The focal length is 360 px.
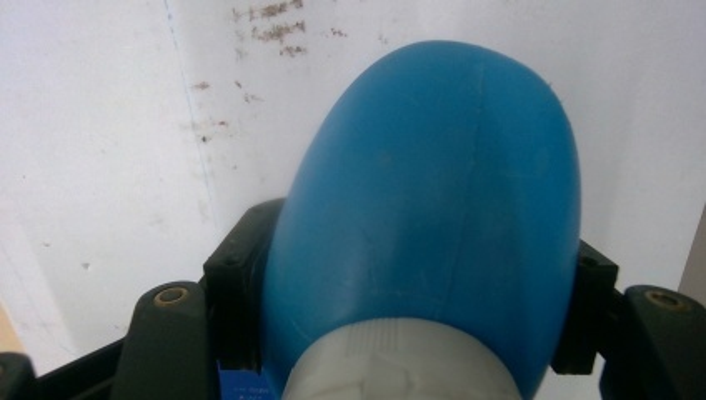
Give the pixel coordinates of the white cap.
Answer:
(400, 367)

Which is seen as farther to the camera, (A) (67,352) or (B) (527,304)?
(A) (67,352)

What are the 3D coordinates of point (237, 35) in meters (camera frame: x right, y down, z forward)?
(-0.064, -0.091, 0.199)

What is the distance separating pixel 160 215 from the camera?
0.247 meters

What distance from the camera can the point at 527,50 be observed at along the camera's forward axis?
0.610ft

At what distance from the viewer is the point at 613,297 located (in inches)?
3.05

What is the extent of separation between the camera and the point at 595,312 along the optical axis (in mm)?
78

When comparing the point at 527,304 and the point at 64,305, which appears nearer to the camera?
the point at 527,304

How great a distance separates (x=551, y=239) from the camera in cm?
7.2

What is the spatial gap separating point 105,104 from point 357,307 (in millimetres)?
231

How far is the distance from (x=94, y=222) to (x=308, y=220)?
0.826ft

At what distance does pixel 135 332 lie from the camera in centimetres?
6.2

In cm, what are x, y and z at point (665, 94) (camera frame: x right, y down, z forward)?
(16.4, -5.6, 18.9)

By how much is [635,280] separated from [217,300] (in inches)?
10.19

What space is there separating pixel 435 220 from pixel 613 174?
19.1 centimetres

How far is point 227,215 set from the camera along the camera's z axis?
0.789ft

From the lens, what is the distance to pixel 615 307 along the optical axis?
0.249ft

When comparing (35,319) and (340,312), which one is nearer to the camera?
(340,312)
